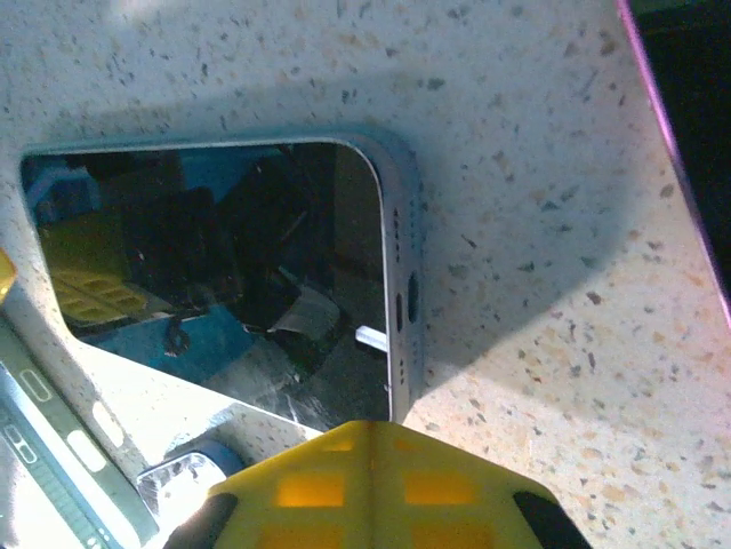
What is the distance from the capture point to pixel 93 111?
145 mm

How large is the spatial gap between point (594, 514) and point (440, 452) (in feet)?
0.17

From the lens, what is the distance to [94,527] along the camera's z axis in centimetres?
25.1

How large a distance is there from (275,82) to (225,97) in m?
0.02

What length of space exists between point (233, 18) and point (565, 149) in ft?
0.28

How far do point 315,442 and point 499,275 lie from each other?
0.164 ft

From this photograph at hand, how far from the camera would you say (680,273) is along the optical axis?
0.08m

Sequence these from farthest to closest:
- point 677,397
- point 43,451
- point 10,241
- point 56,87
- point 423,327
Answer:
point 43,451 → point 10,241 → point 56,87 → point 423,327 → point 677,397

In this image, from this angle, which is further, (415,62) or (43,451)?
(43,451)

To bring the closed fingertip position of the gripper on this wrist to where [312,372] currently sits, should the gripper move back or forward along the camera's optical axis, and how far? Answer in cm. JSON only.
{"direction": "forward", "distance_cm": 1.8}

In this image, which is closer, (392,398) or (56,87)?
(392,398)

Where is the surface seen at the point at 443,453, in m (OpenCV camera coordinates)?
(0.013, 0.030, 0.076)

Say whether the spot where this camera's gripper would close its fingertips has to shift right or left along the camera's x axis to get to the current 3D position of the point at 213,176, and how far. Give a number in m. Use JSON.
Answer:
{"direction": "left", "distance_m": 0.039}

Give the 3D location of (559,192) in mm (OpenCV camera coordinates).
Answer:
(36, -16, 84)

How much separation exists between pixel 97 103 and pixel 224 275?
79mm

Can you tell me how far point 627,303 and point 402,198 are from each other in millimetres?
48

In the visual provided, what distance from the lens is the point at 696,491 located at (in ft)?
0.29

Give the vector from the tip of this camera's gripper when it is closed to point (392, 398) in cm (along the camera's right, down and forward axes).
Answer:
(0.4, -0.8, 0.7)

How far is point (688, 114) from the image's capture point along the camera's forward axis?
6.5 cm

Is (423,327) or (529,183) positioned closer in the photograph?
(529,183)

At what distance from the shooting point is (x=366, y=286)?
9.5cm

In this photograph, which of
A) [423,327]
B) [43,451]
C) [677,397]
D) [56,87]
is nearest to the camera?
[677,397]

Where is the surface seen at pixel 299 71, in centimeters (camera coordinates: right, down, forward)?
(-1.6, -4.8, 10.4)

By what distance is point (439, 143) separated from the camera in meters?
0.09

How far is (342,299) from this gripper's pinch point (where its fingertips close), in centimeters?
3.2

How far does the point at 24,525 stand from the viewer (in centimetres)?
32.2

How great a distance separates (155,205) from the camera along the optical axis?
12.2 centimetres
